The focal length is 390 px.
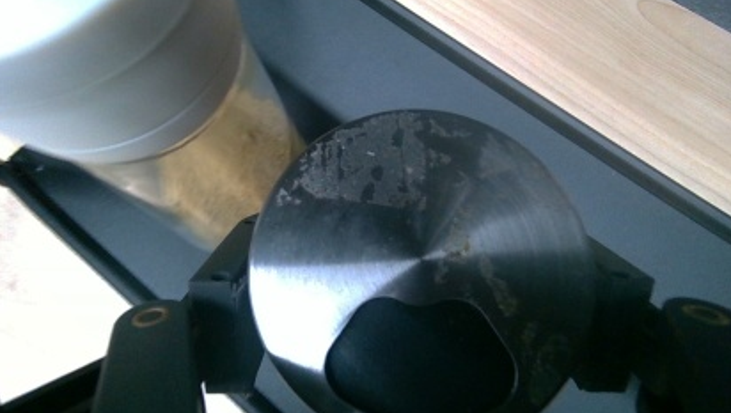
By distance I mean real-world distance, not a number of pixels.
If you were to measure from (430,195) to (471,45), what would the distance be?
23.2 cm

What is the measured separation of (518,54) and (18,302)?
348mm

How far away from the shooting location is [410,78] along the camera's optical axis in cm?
25.5

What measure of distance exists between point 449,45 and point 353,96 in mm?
76

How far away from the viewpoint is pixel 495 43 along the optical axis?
265 millimetres

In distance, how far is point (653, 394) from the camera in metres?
0.066

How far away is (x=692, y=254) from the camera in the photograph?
0.740 ft

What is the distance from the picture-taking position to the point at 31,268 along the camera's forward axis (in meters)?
0.225

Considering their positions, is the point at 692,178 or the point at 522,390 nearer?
the point at 522,390

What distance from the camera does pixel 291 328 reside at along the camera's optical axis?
0.214 ft

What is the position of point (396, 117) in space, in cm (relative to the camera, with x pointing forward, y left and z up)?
(7.3, -0.6, 1.7)

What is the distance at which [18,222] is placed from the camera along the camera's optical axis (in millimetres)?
232

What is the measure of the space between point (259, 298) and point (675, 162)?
0.922 ft

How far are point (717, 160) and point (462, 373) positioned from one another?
0.281 metres

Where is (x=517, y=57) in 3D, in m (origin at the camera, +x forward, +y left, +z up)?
(0.263, -0.103, 0.102)

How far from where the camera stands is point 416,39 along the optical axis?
0.862 ft

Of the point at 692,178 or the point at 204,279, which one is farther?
the point at 692,178

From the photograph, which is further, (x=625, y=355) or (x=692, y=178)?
(x=692, y=178)

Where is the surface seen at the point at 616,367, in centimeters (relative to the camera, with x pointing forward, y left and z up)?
(7.5, -4.9, -3.1)

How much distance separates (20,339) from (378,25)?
0.290m

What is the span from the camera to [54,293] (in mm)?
222
